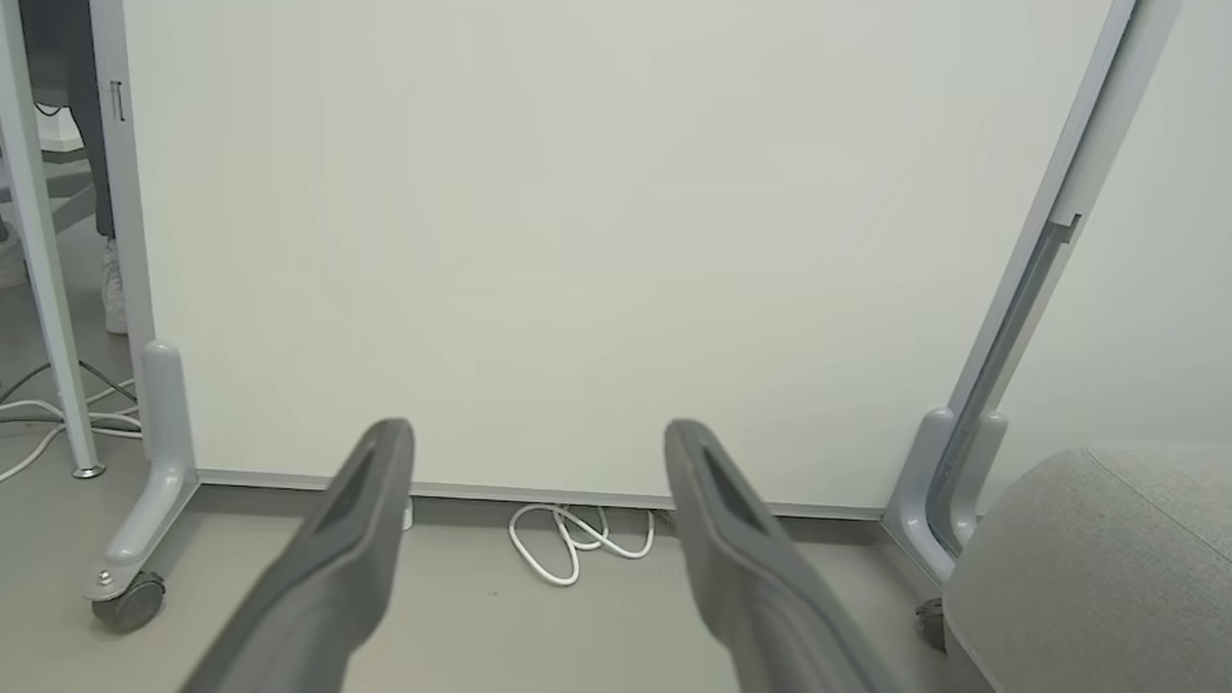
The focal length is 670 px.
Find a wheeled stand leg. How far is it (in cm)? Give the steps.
Location: (125, 589)
Edge pixels: (115, 628), (182, 374)
Apparent size = √((182 − 115)² + (628 − 374)²) = 263 px
Actual size ≈ 28.1 cm
Distance = focal length × actual size ÷ apparent size = 670 × 28.1 ÷ 263 = 71.6 cm
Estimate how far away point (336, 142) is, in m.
0.67
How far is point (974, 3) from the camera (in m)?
0.66
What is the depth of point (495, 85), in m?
0.66
